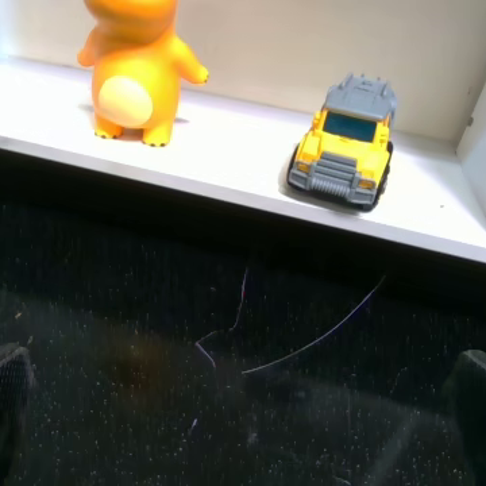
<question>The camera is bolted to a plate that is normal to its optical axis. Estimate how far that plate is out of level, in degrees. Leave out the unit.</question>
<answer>55</answer>
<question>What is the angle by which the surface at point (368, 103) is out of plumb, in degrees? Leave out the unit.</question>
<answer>69</answer>
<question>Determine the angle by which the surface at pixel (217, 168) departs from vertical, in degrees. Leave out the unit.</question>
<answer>90</answer>
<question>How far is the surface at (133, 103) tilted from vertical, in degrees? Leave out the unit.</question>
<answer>6</answer>
